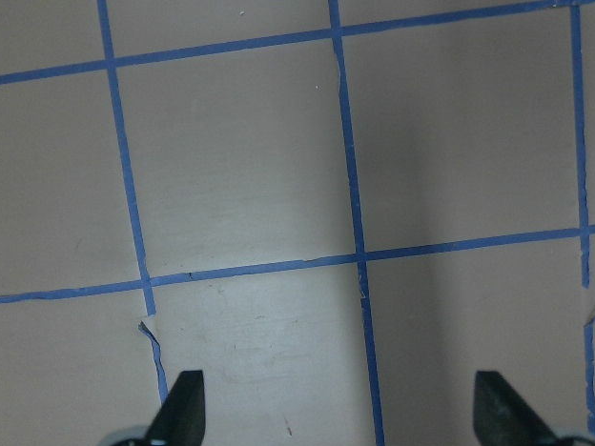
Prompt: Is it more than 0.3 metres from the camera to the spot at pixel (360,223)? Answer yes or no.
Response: yes

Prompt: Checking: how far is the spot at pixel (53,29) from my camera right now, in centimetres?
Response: 46.5 centimetres

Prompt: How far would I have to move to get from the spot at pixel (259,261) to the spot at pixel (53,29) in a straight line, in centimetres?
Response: 32.8 centimetres

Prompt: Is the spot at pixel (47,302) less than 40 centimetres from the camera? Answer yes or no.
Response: no

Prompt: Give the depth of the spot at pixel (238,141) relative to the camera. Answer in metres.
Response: 0.472 metres

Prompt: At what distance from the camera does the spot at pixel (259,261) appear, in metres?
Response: 0.488 metres

